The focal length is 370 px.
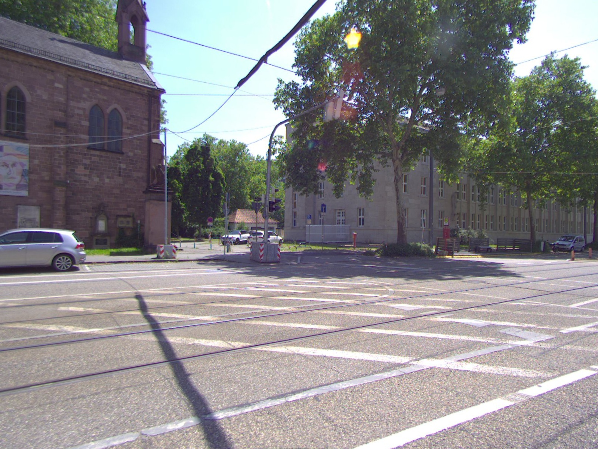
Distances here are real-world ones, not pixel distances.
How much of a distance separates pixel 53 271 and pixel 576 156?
37.6 m

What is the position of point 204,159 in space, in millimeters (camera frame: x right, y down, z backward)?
(-13637, -8959, -53101)

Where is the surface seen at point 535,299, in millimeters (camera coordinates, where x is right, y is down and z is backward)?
(5274, 1618, -8163)

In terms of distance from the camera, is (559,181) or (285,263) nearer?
(285,263)

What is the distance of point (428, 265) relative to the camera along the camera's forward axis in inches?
646

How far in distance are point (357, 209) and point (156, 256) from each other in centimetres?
2766

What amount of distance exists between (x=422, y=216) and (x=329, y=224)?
423 inches

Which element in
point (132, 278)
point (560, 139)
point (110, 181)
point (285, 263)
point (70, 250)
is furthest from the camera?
point (560, 139)

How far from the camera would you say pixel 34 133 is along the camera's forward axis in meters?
18.9

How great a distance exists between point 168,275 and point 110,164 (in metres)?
12.5

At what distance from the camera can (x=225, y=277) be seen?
11.6 meters

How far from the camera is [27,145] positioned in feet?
61.4

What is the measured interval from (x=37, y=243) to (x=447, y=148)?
76.9 ft

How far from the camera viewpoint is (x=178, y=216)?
60.1 m

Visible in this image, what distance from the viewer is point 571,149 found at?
31.2 m

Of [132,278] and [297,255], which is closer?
[132,278]

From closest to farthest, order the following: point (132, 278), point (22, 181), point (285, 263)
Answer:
point (132, 278), point (285, 263), point (22, 181)

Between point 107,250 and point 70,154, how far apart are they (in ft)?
18.4

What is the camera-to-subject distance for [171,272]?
42.7 feet

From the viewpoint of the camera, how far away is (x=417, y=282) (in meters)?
10.8

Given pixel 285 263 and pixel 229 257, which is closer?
pixel 285 263

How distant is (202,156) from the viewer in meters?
53.5

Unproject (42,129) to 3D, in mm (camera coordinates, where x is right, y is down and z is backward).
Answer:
(-13254, -4686, -19098)
